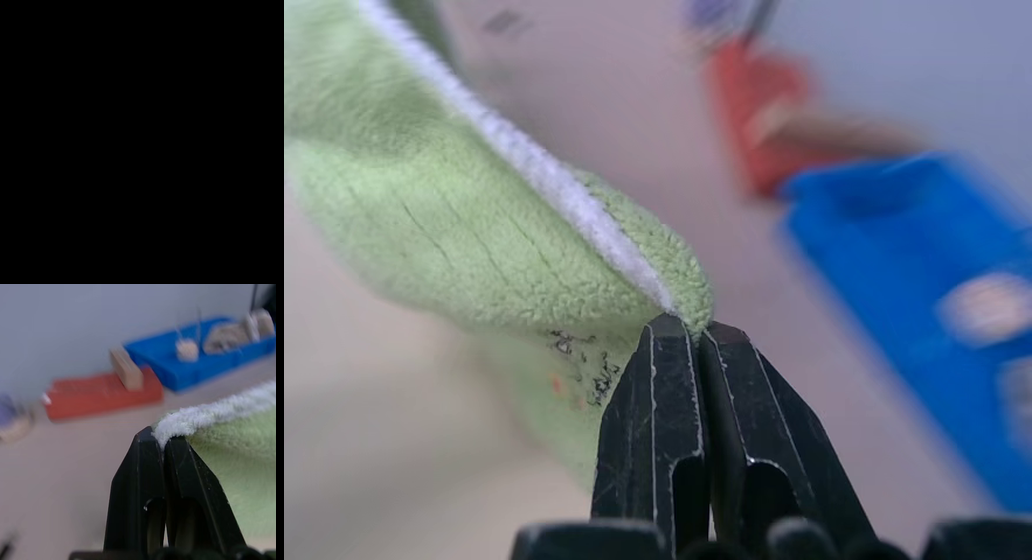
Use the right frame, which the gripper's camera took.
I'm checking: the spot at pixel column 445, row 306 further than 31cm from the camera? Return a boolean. false
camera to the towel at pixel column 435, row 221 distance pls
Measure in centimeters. 13.4cm.
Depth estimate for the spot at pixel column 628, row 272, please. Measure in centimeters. The spot at pixel column 628, row 272 sits about 9.9cm away.
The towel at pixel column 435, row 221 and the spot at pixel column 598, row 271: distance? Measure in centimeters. Looks like 5.9cm.
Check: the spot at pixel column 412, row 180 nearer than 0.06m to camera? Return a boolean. false
